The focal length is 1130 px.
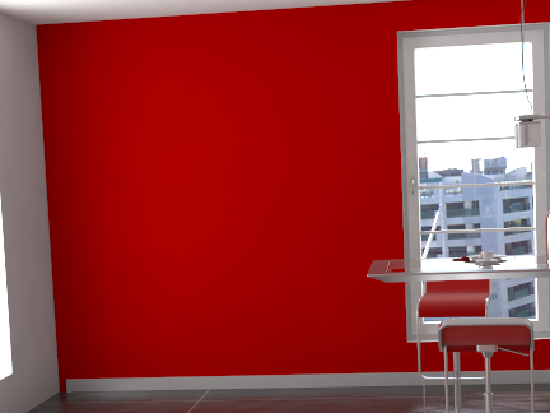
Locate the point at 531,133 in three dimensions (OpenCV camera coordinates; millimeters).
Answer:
(1249, -353, 5549)

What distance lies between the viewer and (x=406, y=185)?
782 cm

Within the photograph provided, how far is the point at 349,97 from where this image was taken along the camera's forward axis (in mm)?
7719

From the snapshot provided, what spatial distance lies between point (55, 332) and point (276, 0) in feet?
9.21

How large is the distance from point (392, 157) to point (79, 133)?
219 cm

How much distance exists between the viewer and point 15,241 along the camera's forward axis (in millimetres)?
7348

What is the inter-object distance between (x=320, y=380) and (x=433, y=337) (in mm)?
845

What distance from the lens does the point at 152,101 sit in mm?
7890

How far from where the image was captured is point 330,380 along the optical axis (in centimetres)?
779

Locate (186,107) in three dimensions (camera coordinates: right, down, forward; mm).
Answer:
(-612, -678, 7861)

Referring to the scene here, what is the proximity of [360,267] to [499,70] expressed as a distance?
5.31 feet

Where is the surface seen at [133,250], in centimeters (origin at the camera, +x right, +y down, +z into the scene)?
(-100, 31, 795)

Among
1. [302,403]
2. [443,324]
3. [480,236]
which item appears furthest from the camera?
[480,236]

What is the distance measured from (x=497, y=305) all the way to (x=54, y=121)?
132 inches

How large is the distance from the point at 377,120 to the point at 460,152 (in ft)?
2.01

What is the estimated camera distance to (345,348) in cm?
779

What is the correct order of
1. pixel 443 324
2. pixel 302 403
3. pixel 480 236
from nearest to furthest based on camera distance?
pixel 443 324, pixel 302 403, pixel 480 236

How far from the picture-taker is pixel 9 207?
7267 millimetres

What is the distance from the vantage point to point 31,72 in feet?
25.7

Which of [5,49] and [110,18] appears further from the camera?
[110,18]

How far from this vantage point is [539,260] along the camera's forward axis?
575 cm

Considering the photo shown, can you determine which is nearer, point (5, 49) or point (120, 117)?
point (5, 49)
